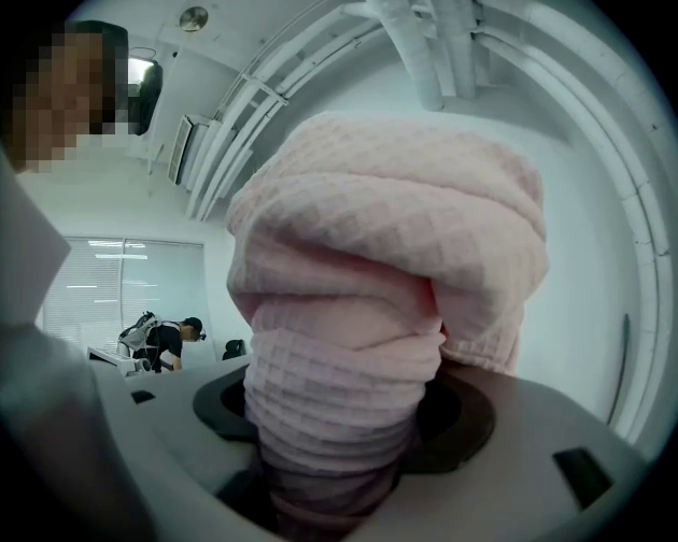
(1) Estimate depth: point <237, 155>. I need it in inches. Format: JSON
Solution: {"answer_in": 46.1}
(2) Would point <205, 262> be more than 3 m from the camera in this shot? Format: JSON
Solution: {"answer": false}
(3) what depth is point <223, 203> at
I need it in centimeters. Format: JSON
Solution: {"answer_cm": 203.1}
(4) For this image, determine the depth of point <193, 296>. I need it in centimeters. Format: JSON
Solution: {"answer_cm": 163.8}
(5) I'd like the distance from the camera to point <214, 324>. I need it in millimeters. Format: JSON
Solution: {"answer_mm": 1756}
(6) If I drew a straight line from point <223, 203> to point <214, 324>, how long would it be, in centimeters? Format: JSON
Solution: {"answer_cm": 172.3}
